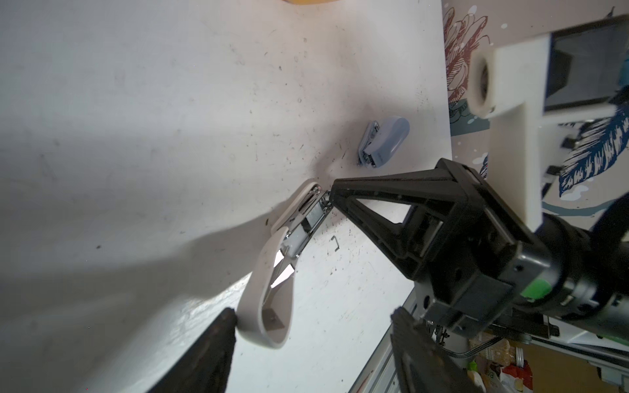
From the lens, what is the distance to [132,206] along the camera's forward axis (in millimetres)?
94

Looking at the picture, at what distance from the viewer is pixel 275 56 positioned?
0.152m

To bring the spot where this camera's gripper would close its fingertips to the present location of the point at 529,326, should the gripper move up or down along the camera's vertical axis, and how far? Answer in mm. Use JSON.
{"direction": "down", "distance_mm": 123}

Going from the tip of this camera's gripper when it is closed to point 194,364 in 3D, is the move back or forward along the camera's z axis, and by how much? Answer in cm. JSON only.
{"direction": "back", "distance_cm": 3.0}

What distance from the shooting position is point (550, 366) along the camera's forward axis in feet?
1.865

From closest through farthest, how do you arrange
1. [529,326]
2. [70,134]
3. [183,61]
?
[70,134], [183,61], [529,326]

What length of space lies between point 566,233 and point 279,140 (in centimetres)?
18.1

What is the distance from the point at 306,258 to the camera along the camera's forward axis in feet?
0.564

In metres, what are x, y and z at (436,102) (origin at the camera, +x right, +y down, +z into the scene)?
(0.267, -0.181, 0.480)

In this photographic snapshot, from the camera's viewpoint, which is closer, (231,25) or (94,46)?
(94,46)

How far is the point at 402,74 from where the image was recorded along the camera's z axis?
33.4cm

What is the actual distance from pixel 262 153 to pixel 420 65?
39.4 centimetres

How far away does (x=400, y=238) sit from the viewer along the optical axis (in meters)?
0.159

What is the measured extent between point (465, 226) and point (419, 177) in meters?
0.040

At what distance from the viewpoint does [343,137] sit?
21.1cm

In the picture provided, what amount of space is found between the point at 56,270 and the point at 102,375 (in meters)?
0.043

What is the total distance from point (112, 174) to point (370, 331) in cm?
25.8

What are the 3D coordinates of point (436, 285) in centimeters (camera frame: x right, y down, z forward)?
(7.3, 5.2, 13.1)

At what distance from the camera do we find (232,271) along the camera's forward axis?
127mm

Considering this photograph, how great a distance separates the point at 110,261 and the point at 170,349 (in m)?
0.048

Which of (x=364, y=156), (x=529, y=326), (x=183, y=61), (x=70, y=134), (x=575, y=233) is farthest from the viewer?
(x=529, y=326)

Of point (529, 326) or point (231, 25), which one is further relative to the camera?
point (529, 326)

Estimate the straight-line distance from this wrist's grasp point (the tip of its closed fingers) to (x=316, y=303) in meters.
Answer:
0.092

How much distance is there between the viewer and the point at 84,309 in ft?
0.274

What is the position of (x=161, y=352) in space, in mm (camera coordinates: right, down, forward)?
(-70, 69, 101)

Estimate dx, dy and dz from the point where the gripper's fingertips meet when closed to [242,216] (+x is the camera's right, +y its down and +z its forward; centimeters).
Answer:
(-4.1, -3.7, 3.7)
